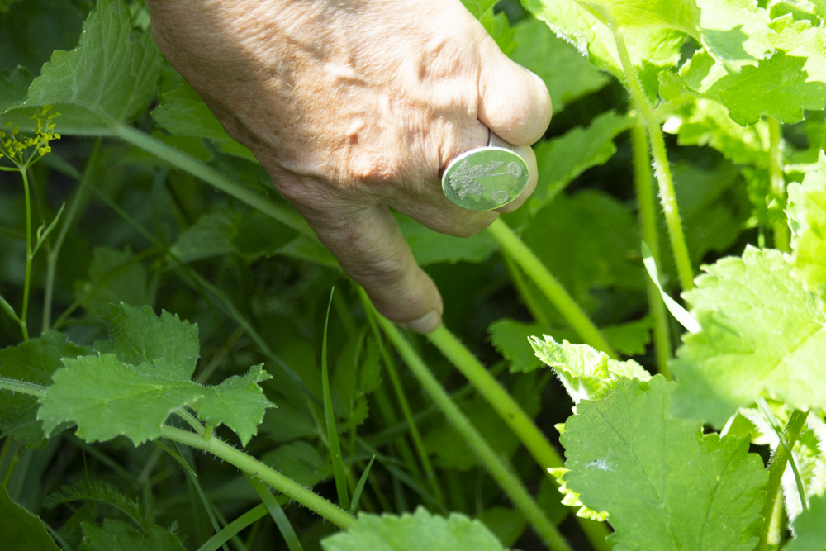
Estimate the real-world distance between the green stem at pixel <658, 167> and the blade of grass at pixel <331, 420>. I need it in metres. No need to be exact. 0.14 metres
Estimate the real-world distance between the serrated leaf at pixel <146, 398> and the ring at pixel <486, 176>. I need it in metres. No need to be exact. 0.12 metres
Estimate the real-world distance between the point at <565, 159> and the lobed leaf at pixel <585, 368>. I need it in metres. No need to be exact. 0.13 metres
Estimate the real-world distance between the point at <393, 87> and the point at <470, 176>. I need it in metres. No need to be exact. 0.03 metres
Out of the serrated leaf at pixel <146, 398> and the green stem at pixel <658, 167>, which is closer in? the serrated leaf
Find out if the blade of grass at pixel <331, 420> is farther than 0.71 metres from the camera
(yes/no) no
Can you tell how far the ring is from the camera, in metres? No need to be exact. 0.29 metres
